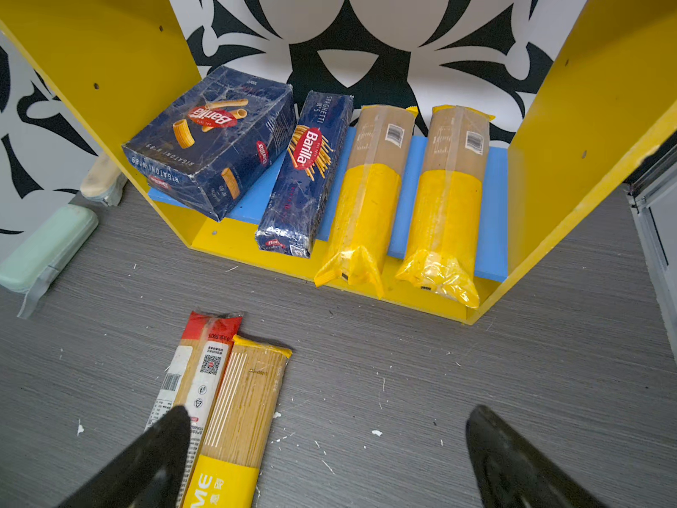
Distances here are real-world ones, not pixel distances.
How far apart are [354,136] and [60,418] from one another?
1.906 ft

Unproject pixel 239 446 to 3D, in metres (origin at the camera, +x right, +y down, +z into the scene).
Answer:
(-0.124, 0.224, 0.346)

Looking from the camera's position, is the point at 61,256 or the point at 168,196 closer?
the point at 168,196

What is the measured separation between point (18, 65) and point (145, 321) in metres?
0.552

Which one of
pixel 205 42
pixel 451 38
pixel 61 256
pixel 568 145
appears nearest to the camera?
pixel 568 145

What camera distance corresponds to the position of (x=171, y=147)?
35.7 centimetres

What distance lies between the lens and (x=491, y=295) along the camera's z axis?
354mm

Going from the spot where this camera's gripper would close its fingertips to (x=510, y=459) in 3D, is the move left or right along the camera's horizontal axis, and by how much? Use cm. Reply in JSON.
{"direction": "right", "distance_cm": 4.7}

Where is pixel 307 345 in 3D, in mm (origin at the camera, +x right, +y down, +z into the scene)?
(-49, 131, 432)

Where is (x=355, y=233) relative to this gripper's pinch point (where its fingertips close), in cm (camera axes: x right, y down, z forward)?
(2.0, -7.1, 20.6)

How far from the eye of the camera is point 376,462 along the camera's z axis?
0.356 meters

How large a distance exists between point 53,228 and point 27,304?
0.135 meters

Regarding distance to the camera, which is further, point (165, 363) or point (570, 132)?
point (165, 363)

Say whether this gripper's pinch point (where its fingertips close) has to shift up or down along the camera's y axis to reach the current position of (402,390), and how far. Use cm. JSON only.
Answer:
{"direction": "down", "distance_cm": 12.7}

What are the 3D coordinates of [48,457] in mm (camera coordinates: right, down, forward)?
(-397, 260, 372)

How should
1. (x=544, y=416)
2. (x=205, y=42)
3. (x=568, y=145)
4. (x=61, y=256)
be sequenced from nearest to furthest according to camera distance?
(x=568, y=145)
(x=544, y=416)
(x=61, y=256)
(x=205, y=42)

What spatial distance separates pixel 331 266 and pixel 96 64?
1.110 ft

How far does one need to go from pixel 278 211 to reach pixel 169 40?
29.9 centimetres

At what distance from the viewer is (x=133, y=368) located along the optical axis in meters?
0.426

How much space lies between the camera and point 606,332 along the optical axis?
423 millimetres

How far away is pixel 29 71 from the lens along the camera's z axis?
1.830 ft

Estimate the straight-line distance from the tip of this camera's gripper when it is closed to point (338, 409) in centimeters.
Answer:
32.9

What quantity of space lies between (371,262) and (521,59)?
44.5 cm

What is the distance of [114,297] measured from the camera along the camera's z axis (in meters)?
0.486

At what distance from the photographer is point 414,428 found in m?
0.372

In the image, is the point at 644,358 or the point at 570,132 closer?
the point at 570,132

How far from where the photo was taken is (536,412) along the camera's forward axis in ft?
1.234
